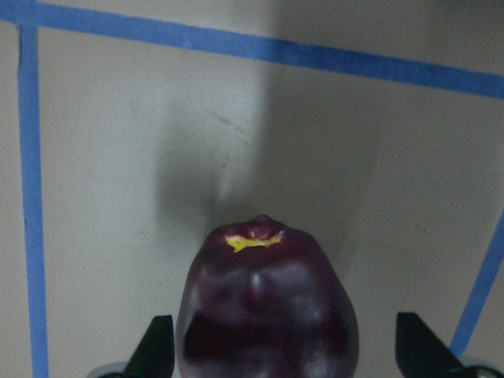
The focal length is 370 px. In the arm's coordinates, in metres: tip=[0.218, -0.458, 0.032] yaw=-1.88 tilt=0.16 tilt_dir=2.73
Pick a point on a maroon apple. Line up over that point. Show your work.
Maroon apple: at (266, 313)
Spot straight below the gripper: (282, 321)
Offset right in the picture: about -0.006 m
Offset up in the picture: about 0.014 m
Picture right, in the arm's axes = (cos(yaw), sin(yaw)) = (cos(-1.88), sin(-1.88)) = (-0.304, -0.953)
Picture up, in the arm's axes = (-sin(yaw), cos(yaw)) = (0.953, -0.304)
Move = offset right * picture right + offset up * picture up = -0.006 * (-0.304, -0.953) + 0.014 * (0.953, -0.304) = (0.015, 0.001) m
Goal = tip + move = (0.218, -0.458) + (0.015, 0.001) = (0.233, -0.457) m
Length of the move = sqrt(0.015^2 + 0.001^2) = 0.015 m
Lined up before the move (within 0.02 m)? 0.015 < 0.02, so yes
